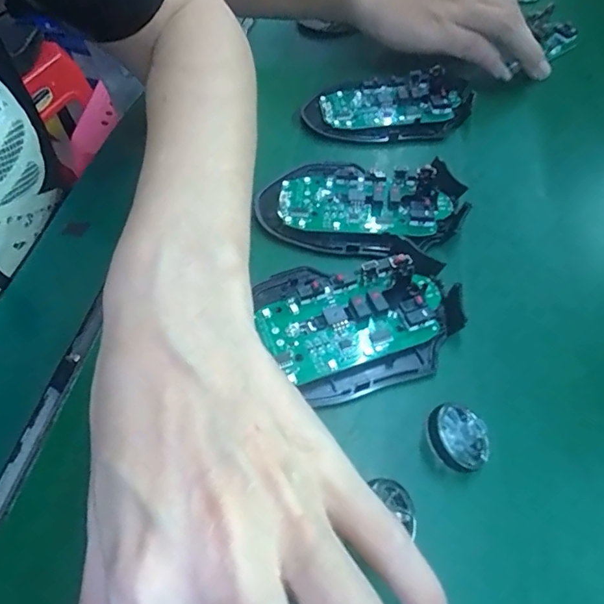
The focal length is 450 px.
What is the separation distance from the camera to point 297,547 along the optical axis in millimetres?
113

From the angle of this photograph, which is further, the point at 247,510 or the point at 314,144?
the point at 314,144

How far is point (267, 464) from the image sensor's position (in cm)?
12.4

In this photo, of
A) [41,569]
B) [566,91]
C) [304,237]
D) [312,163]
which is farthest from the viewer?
[566,91]

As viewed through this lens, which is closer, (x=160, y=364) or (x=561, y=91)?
(x=160, y=364)

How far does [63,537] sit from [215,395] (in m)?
0.110

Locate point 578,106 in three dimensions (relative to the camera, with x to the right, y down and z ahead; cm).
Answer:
(26.6, -18.8, 43.0)

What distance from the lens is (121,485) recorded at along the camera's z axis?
0.118 metres

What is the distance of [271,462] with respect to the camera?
12.5 centimetres

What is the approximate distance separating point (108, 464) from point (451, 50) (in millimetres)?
338

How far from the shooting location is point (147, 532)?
0.111 m

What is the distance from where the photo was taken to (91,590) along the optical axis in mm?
137

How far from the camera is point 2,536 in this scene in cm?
17.5

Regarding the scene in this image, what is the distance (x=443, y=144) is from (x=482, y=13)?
3.82 inches

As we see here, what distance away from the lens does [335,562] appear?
11.0 centimetres

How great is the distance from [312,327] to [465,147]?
174 mm

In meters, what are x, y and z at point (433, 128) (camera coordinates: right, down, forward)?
(0.089, -0.117, 0.303)

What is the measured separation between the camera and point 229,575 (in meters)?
0.108

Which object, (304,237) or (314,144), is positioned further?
(314,144)

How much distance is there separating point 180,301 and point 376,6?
0.287m

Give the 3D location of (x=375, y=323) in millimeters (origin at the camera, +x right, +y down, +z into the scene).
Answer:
(34, 10, 210)

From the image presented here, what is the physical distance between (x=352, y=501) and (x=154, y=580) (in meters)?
0.055

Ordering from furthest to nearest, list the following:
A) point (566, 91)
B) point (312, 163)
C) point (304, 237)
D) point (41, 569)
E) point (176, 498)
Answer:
point (566, 91) > point (312, 163) > point (304, 237) > point (41, 569) > point (176, 498)
